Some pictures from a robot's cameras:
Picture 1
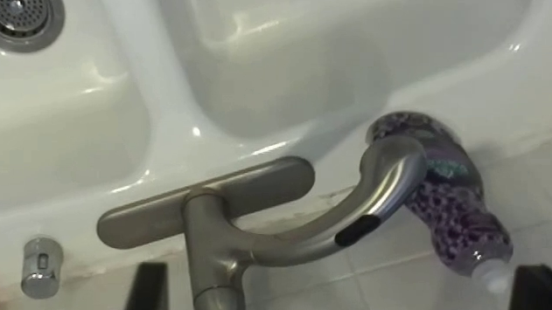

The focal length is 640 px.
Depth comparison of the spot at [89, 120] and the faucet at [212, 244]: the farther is the spot at [89, 120].
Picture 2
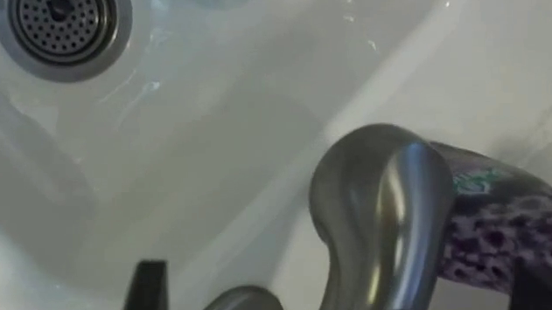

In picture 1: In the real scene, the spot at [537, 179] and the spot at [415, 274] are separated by one hundred eighty-two millimetres, point to point.
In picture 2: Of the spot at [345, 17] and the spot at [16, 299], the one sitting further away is the spot at [345, 17].
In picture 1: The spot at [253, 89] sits seven hundred eighty-four millimetres from the camera.
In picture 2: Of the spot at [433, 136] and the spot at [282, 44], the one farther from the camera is the spot at [282, 44].
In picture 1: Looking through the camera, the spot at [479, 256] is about five hundred forty-three millimetres away.
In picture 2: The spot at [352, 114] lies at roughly four hundred thirty-three millimetres from the camera.
